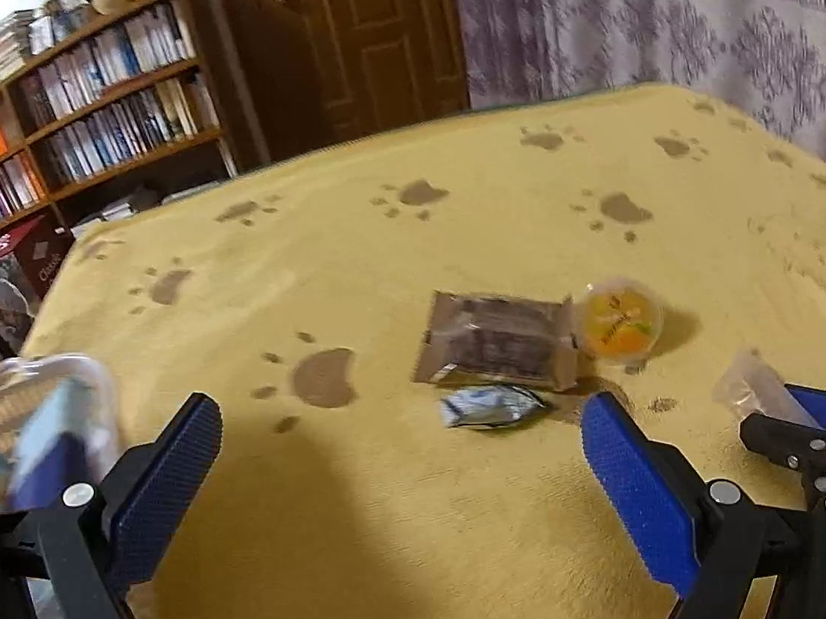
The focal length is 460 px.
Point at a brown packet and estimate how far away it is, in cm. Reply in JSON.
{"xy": [478, 339], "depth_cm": 22.8}
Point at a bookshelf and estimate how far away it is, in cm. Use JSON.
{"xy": [123, 97], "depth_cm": 131.2}
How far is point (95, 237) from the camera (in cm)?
42.5
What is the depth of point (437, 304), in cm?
26.5
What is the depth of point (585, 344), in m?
0.217
